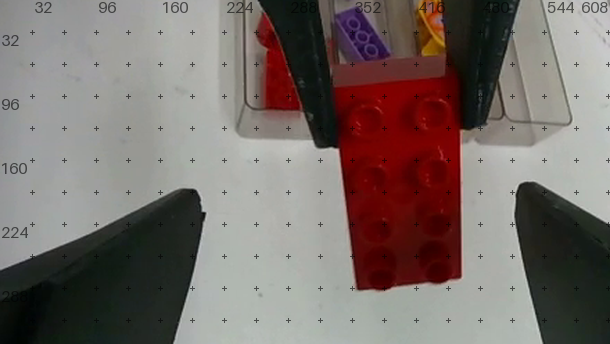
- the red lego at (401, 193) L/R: Right.
